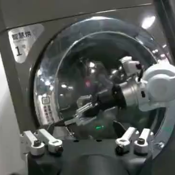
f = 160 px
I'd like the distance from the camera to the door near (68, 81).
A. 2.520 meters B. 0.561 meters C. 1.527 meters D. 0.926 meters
B
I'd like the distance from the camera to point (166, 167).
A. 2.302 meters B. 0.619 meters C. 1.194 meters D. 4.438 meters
B
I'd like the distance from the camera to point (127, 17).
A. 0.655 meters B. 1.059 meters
A
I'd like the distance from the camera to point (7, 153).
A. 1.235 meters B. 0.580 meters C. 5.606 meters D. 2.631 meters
A
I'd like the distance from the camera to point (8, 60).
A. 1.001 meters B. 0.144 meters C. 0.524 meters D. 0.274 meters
C
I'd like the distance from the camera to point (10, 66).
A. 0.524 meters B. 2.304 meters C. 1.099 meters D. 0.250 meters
A
